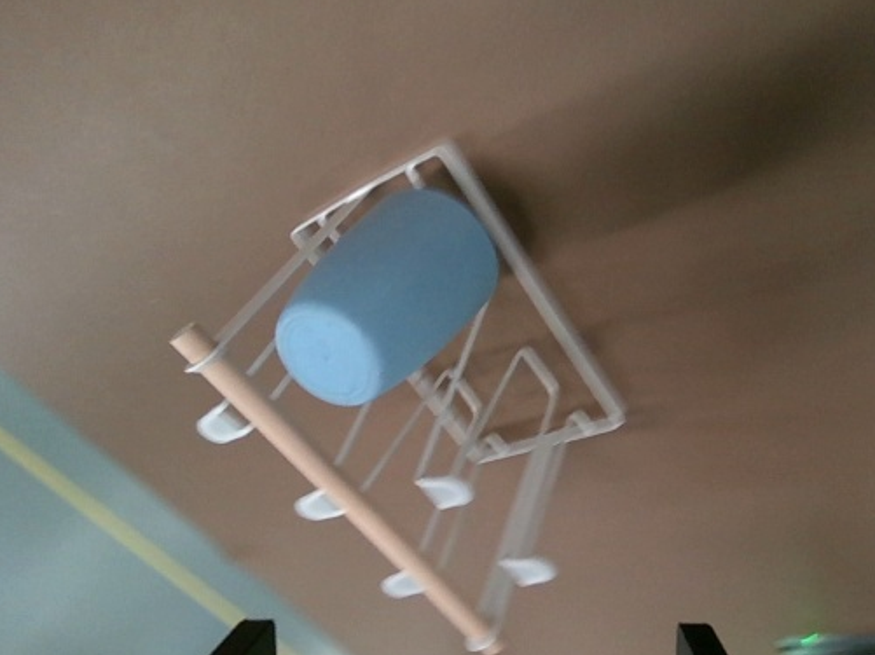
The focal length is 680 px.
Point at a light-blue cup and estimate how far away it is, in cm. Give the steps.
Location: (406, 278)
Opposite edges: (333, 246), (438, 351)
Size in the image = sqrt((438 - 333)^2 + (351 - 246)^2) = 148 px
True size ≈ 7.0 cm
Distance from the camera = focal length * true size / size in the image = 680 * 7.0 / 148 = 32.2 cm
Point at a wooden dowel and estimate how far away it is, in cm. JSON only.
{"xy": [192, 343], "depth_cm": 28.2}
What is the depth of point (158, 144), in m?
0.419
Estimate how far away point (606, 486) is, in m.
0.535
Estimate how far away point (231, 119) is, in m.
0.393
